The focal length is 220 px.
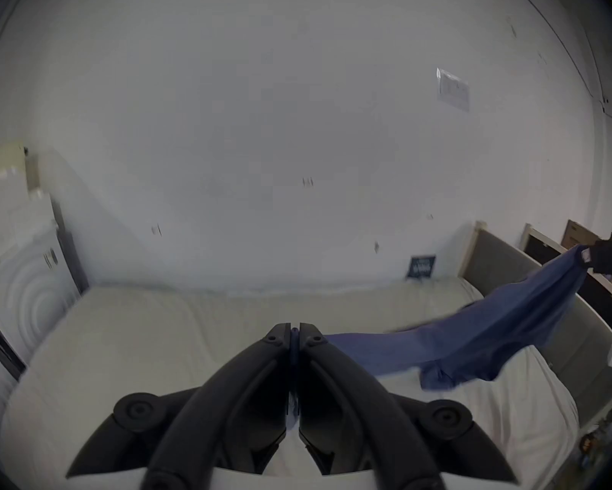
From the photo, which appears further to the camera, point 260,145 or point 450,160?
point 450,160

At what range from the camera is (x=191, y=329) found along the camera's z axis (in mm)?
640

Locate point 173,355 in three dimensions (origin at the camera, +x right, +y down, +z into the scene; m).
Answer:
(-0.401, 0.346, 0.528)

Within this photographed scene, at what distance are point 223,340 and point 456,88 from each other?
1.406 m

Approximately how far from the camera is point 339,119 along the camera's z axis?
690 mm

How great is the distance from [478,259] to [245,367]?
124.8cm

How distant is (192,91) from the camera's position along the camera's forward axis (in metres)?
0.563

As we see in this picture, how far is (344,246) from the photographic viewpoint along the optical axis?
920 mm

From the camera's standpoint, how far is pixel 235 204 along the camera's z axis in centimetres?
77.4

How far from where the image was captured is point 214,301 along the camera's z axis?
78.6 cm

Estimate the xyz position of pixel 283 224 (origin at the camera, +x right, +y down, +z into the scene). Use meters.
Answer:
(-0.089, -0.081, 0.836)

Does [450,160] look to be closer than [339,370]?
No

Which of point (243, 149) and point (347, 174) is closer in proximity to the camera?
point (243, 149)

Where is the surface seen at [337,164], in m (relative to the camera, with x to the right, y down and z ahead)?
(0.118, -0.301, 0.765)

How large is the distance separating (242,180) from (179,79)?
465 millimetres

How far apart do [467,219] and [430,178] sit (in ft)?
1.268

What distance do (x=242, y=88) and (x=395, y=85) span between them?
0.581m

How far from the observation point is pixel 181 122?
1.991ft

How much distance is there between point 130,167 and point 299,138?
687mm

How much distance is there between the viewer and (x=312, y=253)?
2.994 feet

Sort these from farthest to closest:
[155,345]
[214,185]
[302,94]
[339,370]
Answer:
[214,185]
[302,94]
[155,345]
[339,370]

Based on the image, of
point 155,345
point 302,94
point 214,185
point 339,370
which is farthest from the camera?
point 214,185

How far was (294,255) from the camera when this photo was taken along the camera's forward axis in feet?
2.961
